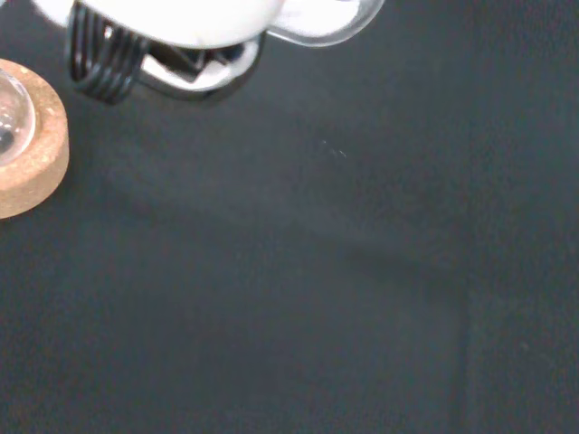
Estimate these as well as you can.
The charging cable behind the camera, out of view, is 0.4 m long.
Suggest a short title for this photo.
Mostly bare dark surface
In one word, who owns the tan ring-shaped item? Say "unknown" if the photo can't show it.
Unknown
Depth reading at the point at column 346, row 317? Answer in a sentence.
The distance from the camera to the point at column 346, row 317 is 0.319 meters.
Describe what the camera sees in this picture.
Most of the view is a dark, nearly empty surface with a few faint creases. A round, speckled tan object with something clear in its middle is cut off at the left edge. White, black and clear parts come into view at the top.
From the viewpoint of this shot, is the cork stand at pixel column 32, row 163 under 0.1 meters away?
no
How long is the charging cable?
The charging cable is 0.4 m long.
